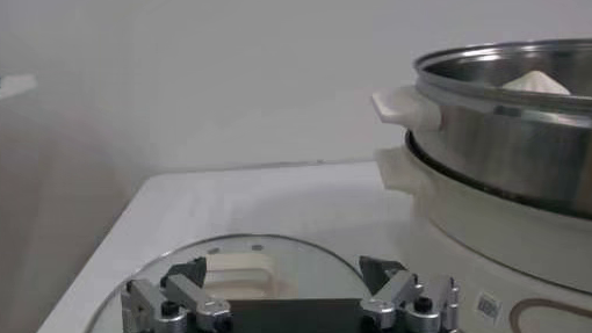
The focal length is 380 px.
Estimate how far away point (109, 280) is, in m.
0.44
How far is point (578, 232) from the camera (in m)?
0.23
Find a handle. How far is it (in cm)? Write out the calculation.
Pixel: (404, 108)
Edge pixels: (375, 108), (439, 108)
Size in pixels = 439 − 375 = 64 px
Physical size ≈ 5.0 cm
Depth = focal length × physical size ÷ size in pixels = 380 × 5.0 ÷ 64 = 29.7 cm
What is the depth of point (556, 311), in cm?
25.5
